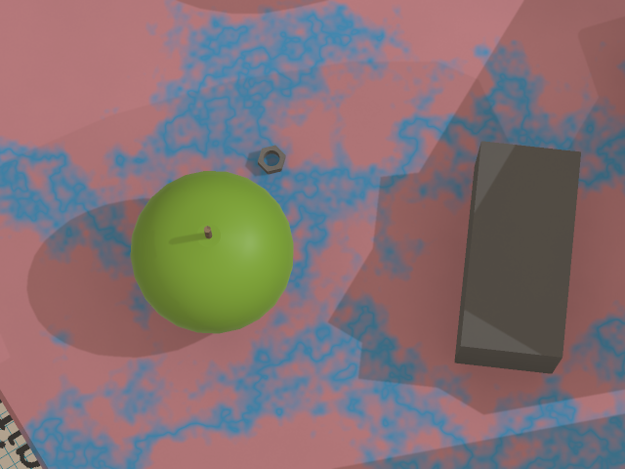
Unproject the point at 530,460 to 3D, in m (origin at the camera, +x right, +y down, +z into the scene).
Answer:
(0.083, 0.086, 0.840)

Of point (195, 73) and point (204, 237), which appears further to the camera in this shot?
point (195, 73)

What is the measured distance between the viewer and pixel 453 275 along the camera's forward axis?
0.856 metres

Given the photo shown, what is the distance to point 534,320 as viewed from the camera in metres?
0.813

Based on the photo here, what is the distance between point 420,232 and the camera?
2.821 feet

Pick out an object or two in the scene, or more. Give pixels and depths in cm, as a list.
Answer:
- block [518, 257]: 81.8 cm

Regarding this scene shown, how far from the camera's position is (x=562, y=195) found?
0.824m

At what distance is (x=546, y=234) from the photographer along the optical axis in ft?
2.691

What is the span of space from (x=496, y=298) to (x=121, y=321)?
0.481 ft

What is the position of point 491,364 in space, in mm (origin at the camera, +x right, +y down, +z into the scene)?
(68, 50, 843)

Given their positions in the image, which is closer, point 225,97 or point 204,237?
point 204,237

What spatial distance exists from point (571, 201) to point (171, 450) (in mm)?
178

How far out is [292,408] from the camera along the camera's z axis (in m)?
0.845

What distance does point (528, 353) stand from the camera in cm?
81.1

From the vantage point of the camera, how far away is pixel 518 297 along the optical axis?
0.815 m

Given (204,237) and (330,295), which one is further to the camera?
(330,295)

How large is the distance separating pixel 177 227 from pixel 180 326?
43 mm

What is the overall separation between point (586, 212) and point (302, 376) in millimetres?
128
